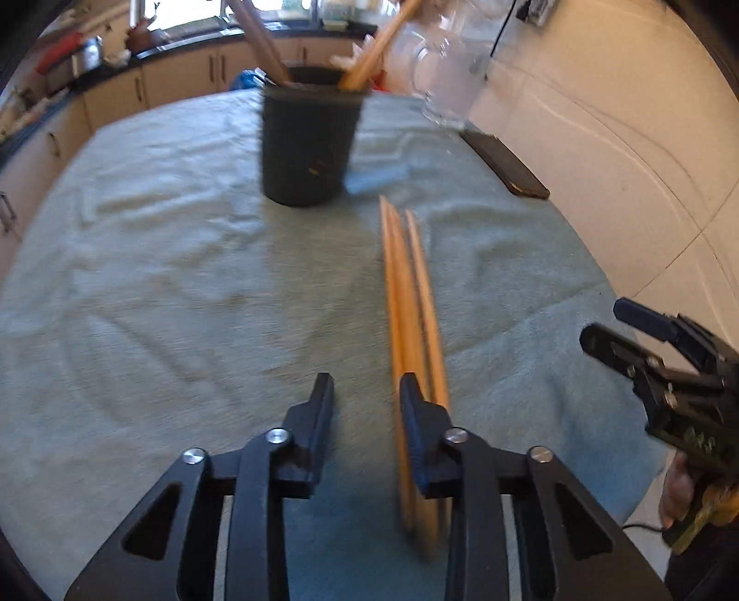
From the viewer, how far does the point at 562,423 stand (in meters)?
0.155

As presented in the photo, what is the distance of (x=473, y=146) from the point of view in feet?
1.145

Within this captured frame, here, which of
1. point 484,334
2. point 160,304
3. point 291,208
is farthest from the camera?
point 291,208

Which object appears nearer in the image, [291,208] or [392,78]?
[291,208]

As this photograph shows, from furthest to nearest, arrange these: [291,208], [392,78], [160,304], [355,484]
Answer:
[392,78]
[291,208]
[160,304]
[355,484]

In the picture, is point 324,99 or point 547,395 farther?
point 547,395

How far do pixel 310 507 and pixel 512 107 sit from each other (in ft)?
2.352

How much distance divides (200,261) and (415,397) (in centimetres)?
16.1

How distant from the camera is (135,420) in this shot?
0.108 metres

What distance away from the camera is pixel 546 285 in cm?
22.5

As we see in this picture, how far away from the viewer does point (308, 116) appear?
0.467ft

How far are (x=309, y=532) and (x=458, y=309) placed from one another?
165mm

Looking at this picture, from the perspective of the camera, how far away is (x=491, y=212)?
0.868ft

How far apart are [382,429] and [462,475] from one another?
3.14 inches

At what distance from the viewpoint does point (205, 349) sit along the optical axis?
0.462ft

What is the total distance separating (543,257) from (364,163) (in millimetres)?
207

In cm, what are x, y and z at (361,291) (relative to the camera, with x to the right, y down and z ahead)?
(-0.3, -1.0, 18.1)

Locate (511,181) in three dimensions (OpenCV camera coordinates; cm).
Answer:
(18.6, -16.2, 30.5)

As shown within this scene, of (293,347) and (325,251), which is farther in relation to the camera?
(325,251)

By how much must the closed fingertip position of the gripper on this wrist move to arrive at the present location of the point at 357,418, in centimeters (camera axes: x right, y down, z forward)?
(-0.5, 2.2, 0.9)

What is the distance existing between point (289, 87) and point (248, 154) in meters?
0.144

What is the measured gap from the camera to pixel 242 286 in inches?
6.53

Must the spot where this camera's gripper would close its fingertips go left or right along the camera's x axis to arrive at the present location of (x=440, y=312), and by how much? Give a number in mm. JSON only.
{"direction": "right", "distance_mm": 49}

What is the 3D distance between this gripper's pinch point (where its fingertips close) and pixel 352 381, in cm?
2.1

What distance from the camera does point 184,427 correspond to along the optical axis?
0.116 meters

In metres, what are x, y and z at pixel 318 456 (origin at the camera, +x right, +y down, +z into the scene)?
(-0.015, 0.046, 0.079)

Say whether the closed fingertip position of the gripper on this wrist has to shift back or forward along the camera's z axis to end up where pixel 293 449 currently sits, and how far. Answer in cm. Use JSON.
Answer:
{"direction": "back", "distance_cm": 5.4}
